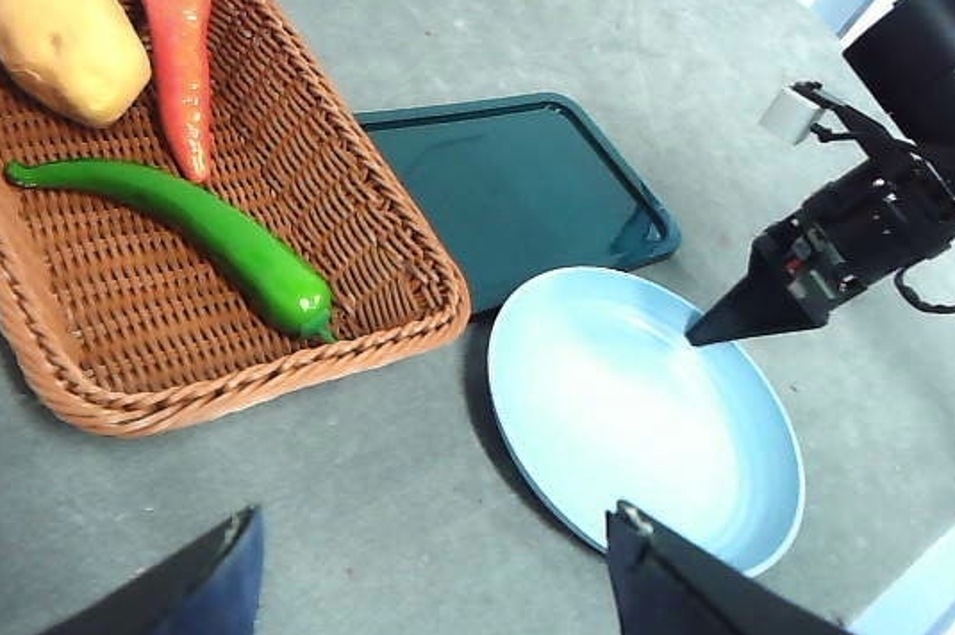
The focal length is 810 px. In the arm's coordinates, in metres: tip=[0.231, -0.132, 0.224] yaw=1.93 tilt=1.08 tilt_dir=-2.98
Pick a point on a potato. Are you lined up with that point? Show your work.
Potato: pixel (63, 43)
Spot straight below the gripper: below the picture
Error right in the picture ≈ -0.135 m
Error up in the picture ≈ 0.292 m
Picture right, in the arm's axes = (cos(yaw), sin(yaw)) = (cos(1.93), sin(1.93)) = (-0.352, 0.936)
Picture up, in the arm's axes = (-sin(yaw), cos(yaw)) = (-0.936, -0.352)
Move = error right · picture right + error up · picture up = -0.135 · (-0.352, 0.936) + 0.292 · (-0.936, -0.352) = (-0.226, -0.229) m
New position = tip + move = (0.231, -0.132) + (-0.226, -0.229) = (0.005, -0.361) m
Length of the move = √((-0.226)² + (-0.229)²) = 0.322 m
Lined up (within 0.02 m)? 0.322 ≥ 0.02, so no
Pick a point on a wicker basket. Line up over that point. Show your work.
Wicker basket: pixel (211, 393)
Spot straight below the gripper: below the picture
Error right in the picture ≈ -0.037 m
Error up in the picture ≈ 0.122 m
Picture right, in the arm's axes = (cos(yaw), sin(yaw)) = (cos(1.93), sin(1.93)) = (-0.352, 0.936)
Picture up, in the arm's axes = (-sin(yaw), cos(yaw)) = (-0.936, -0.352)
Move = error right · picture right + error up · picture up = -0.037 · (-0.352, 0.936) + 0.122 · (-0.936, -0.352) = (-0.101, -0.078) m
New position = tip + move = (0.231, -0.132) + (-0.101, -0.078) = (0.130, -0.210) m
Length of the move = √((-0.101)² + (-0.078)²) = 0.128 m
Lined up to begin with (within 0.02 m)? 0.128 ≥ 0.02, so no
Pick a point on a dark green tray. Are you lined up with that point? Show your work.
Dark green tray: pixel (514, 188)
Spot straight below the gripper: below the picture
Error right in the picture ≈ 0.127 m
Error up in the picture ≈ 0.375 m
Picture right, in the arm's axes = (cos(yaw), sin(yaw)) = (cos(1.93), sin(1.93)) = (-0.352, 0.936)
Picture up, in the arm's axes = (-sin(yaw), cos(yaw)) = (-0.936, -0.352)
Move = error right · picture right + error up · picture up = 0.127 · (-0.352, 0.936) + 0.375 · (-0.936, -0.352) = (-0.396, -0.013) m
New position = tip + move = (0.231, -0.132) + (-0.396, -0.013) = (-0.165, -0.145) m
Length of the move = √((-0.396)² + (-0.013)²) = 0.396 m
Lined up (within 0.02 m)? 0.396 ≥ 0.02, so no
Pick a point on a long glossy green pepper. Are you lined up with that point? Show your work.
Long glossy green pepper: pixel (193, 230)
Spot straight below the gripper: below the picture
Error right in the picture ≈ -0.060 m
Error up in the picture ≈ 0.229 m
Picture right, in the arm's axes = (cos(yaw), sin(yaw)) = (cos(1.93), sin(1.93)) = (-0.352, 0.936)
Picture up, in the arm's axes = (-sin(yaw), cos(yaw)) = (-0.936, -0.352)
Move = error right · picture right + error up · picture up = -0.060 · (-0.352, 0.936) + 0.229 · (-0.936, -0.352) = (-0.193, -0.137) m
New position = tip + move = (0.231, -0.132) + (-0.193, -0.137) = (0.038, -0.269) m
Length of the move = √((-0.193)² + (-0.137)²) = 0.237 m
Lined up (within 0.02 m)? 0.237 ≥ 0.02, so no
